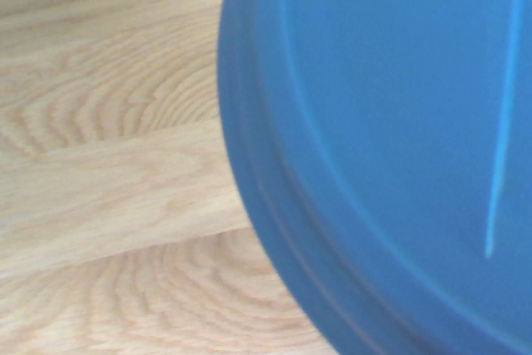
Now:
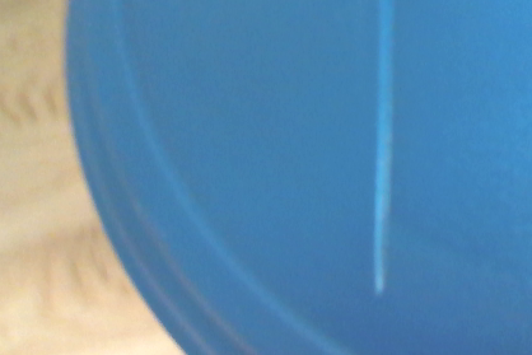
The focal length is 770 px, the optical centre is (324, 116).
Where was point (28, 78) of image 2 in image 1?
[75, 96]
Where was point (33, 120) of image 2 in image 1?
[79, 138]
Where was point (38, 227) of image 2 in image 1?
[80, 246]
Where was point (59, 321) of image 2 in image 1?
[97, 343]
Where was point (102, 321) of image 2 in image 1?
[141, 345]
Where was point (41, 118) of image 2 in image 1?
[87, 137]
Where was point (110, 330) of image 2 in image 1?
[149, 354]
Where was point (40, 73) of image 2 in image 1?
[87, 91]
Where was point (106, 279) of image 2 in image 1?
[147, 302]
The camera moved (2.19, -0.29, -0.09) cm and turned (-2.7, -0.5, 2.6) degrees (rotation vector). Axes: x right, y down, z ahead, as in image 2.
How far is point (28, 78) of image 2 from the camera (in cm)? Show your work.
Match in image 1: (75, 96)
Lens distortion: small
With the camera's turn undone = (75, 96) rotated by (2.7, 0.5, -2.6) degrees = (80, 71)
Shift in x = 80 - 28 = 52 px
Pixels from centre = 80 - 324 = -244 px
Depth = (focal length * move right - pixels from centre * move ahead) / shift = (770 * 2.19 - (-244) * (-0.09)) / 52 = (1686.3 - 21.96) / 52 = 1664.34 / 52 = 32.0 cm
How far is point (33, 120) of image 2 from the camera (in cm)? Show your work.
Match in image 1: (79, 138)
Lens distortion: small
With the camera's turn undone = (79, 138) rotated by (2.7, 0.5, -2.6) degrees = (87, 113)
Shift in x = 87 - 33 = 54 px
Pixels from centre = 87 - 324 = -237 px
Depth = (focal length * move right - pixels from centre * move ahead) / shift = (770 * 2.19 - (-237) * (-0.09)) / 54 = (1686.3 - 21.33) / 54 = 1664.97 / 54 = 30.8 cm
